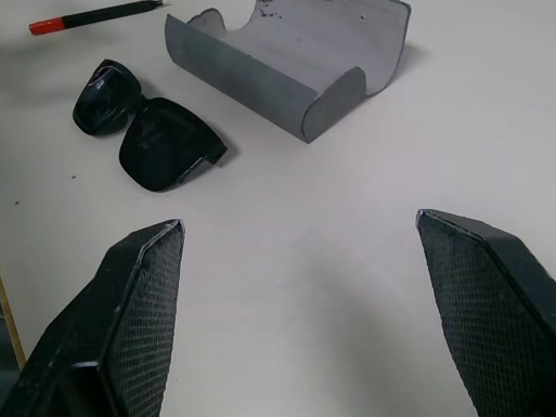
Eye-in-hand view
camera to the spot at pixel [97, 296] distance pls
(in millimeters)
about 64 mm
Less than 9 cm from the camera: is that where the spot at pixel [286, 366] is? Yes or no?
no
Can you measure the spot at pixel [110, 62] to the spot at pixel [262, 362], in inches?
about 9.3 in
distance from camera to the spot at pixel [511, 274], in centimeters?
about 6.9 cm
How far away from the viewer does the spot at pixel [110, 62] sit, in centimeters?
about 29.8 cm
